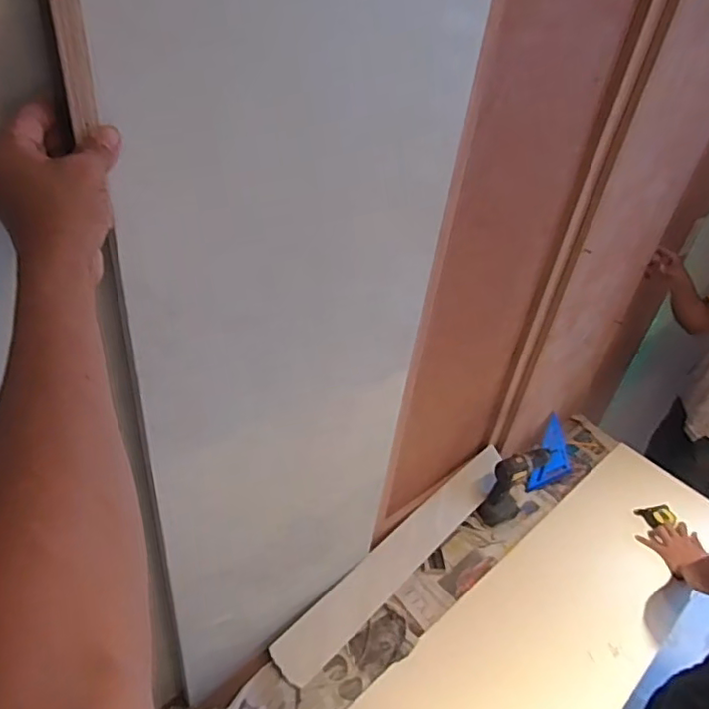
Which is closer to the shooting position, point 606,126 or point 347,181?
point 347,181

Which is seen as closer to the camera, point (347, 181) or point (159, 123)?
point (159, 123)

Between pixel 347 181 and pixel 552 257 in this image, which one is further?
pixel 552 257

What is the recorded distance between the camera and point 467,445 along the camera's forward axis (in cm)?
138.5

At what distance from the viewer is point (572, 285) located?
4.071 feet

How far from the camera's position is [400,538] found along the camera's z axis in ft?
4.25

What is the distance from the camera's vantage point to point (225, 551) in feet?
3.30

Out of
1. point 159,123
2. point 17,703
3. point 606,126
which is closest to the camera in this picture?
point 17,703

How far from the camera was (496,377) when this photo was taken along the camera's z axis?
4.284ft

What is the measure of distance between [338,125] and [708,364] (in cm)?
158.5

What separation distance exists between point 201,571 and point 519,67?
960mm

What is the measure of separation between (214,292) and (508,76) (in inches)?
20.11

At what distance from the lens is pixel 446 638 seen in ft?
4.01

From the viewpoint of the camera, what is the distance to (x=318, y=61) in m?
0.54

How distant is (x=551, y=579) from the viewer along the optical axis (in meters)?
1.36

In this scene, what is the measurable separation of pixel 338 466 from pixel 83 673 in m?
0.78

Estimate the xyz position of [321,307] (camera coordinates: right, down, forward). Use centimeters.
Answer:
(-4.2, -5.9, 69.8)

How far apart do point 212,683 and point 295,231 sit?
902 millimetres

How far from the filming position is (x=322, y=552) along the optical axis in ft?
3.81

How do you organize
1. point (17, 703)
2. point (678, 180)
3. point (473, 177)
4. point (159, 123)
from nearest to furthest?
point (17, 703) → point (159, 123) → point (473, 177) → point (678, 180)

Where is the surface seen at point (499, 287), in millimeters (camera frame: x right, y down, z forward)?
(281, -130, 1087)

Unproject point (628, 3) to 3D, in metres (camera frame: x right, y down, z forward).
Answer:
(0.419, -0.536, 0.856)

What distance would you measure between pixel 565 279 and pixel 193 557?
0.93m
